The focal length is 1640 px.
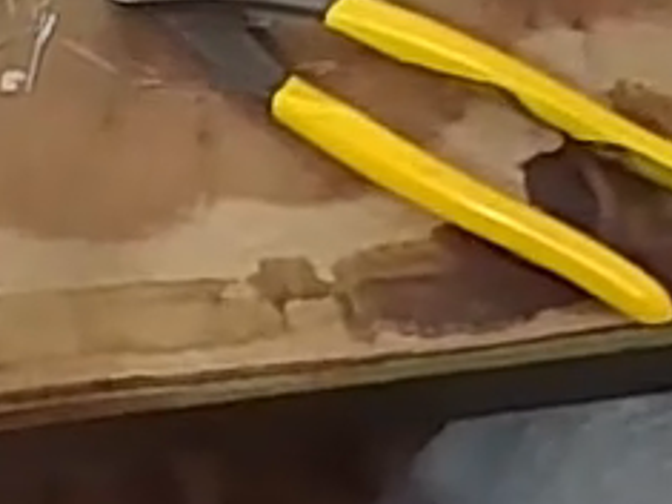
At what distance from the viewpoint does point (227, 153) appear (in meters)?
0.415

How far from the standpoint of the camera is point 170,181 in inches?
16.16

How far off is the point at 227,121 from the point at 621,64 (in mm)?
103

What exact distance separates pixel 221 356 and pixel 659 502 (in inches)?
4.79

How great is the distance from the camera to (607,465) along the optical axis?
436 mm

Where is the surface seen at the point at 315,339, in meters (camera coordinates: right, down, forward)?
(-0.005, 0.021, 0.391)

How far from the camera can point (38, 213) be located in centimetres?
40.4

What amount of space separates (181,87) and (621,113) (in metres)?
0.113

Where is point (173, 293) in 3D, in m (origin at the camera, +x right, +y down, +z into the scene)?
(-0.039, 0.010, 0.394)

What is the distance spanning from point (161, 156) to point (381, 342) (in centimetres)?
7.5

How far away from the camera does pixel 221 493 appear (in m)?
1.088

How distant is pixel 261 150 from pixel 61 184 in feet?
0.169

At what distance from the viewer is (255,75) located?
1.386 feet

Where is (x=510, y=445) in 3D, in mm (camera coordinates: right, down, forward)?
(48, 53, 461)

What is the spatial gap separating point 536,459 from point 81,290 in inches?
5.30

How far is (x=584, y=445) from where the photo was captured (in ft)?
1.446

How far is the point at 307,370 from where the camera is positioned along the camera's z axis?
0.389 metres

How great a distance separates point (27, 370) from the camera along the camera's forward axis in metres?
0.384
